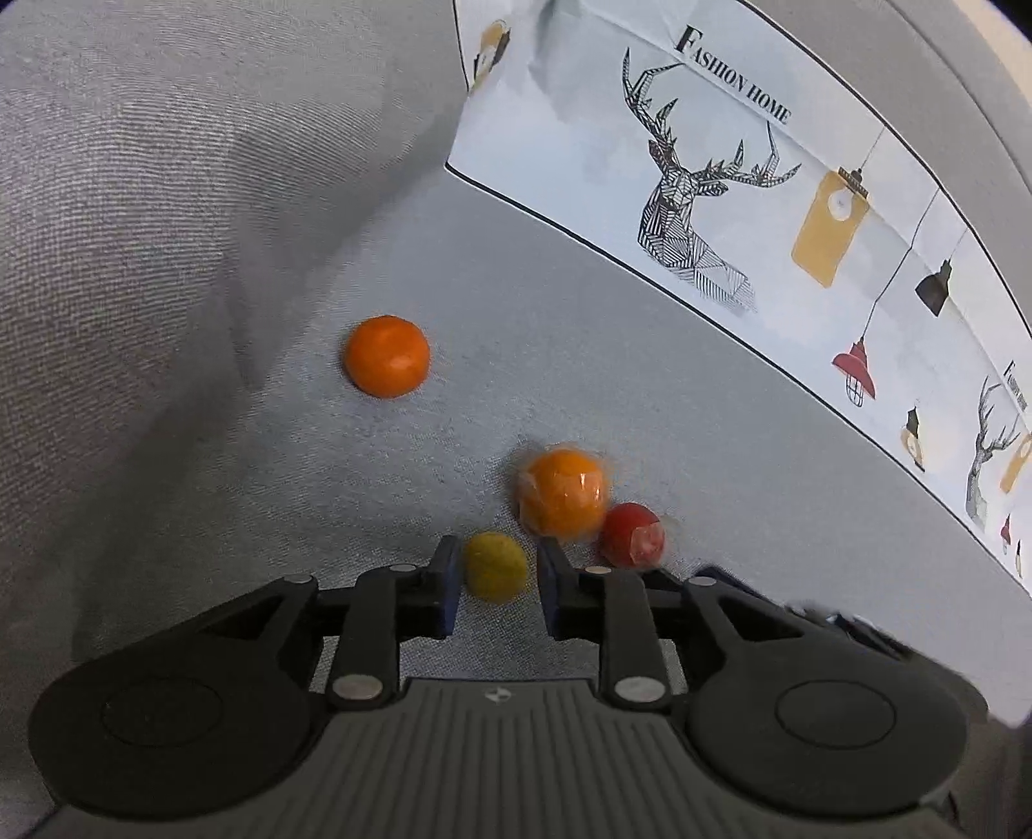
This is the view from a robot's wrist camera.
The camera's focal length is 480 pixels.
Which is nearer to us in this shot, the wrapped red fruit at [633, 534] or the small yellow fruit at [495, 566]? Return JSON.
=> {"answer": "small yellow fruit"}
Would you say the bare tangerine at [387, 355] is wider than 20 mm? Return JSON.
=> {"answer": true}
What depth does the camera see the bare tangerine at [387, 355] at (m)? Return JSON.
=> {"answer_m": 0.200}
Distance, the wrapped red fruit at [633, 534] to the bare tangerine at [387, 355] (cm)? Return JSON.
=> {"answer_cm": 13.5}
